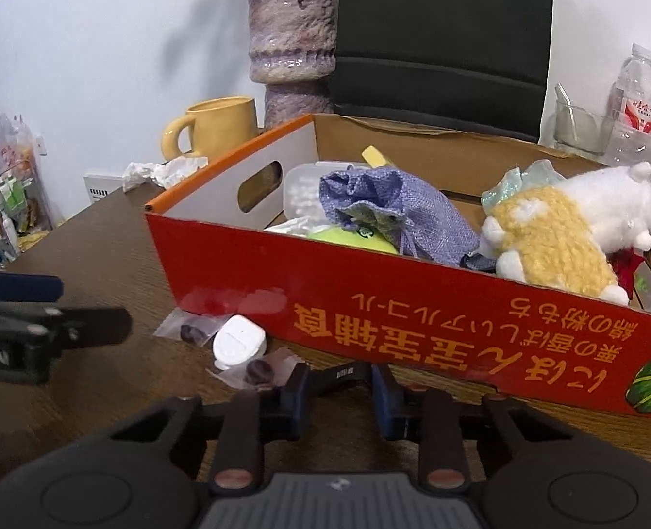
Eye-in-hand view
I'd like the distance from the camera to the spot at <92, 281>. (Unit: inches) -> Around 9.8 in
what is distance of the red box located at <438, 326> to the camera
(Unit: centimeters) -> Around 14.2 cm
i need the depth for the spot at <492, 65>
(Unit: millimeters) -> Around 324 mm
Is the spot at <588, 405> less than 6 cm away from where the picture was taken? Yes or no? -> No
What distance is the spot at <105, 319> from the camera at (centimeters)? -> Around 14.2 cm
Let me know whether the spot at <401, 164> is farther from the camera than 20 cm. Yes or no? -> Yes
